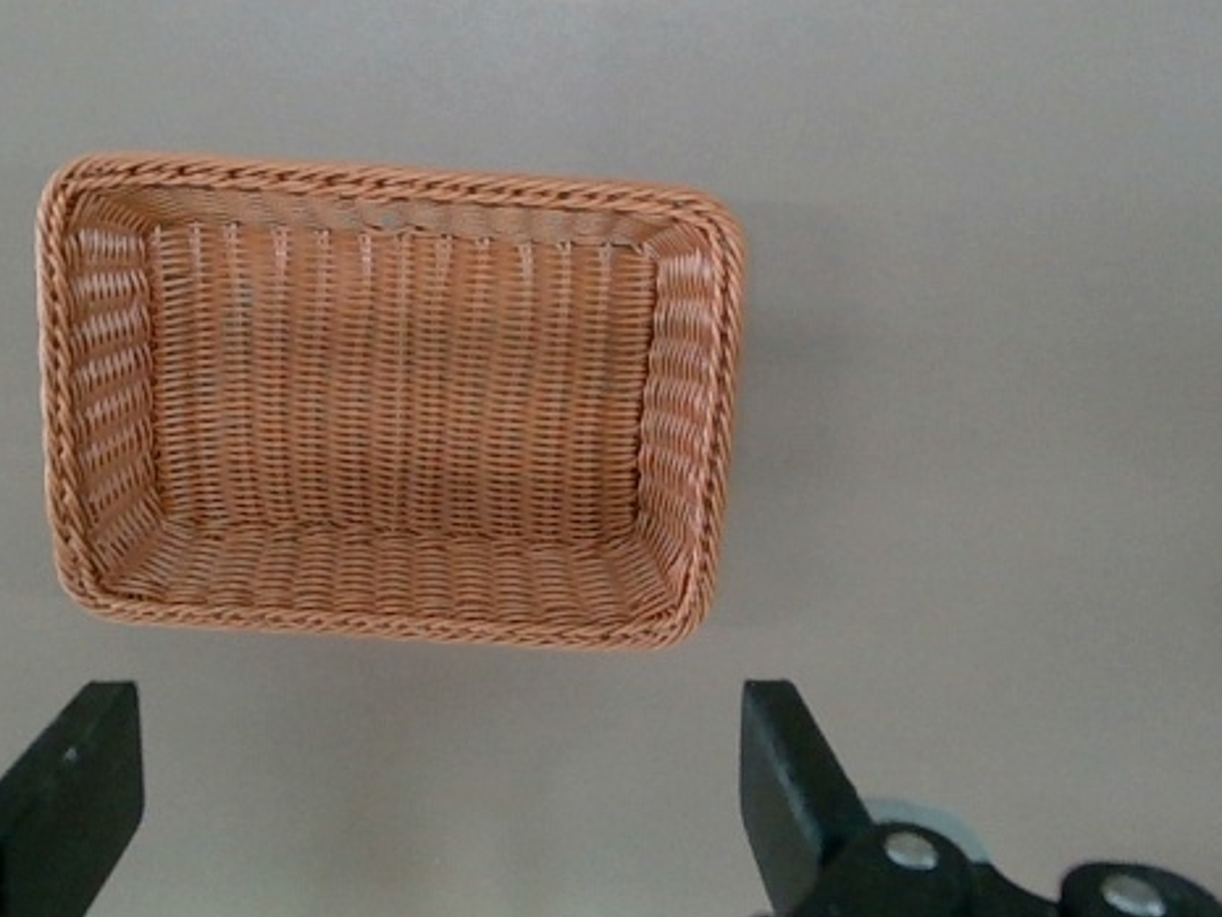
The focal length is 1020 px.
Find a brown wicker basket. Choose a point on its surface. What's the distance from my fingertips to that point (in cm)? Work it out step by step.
Where the fingertips would meet: at (443, 703), depth ≈ 16.4 cm
Brown wicker basket: at (369, 400), depth ≈ 56.9 cm
Ahead = object depth - fingertip depth = 56.9 - 16.4 = 40.5 cm
Right of the fingertips ≈ -6.7 cm
Down from the fingertips ≈ -1.7 cm
Straight-line distance = √(ahead² + right² + down²) = √(40.5² + (-6.7)² + (-1.7)²) = 41.1 cm
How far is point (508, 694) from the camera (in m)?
0.608
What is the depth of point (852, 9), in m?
0.528
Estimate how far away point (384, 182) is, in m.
0.487
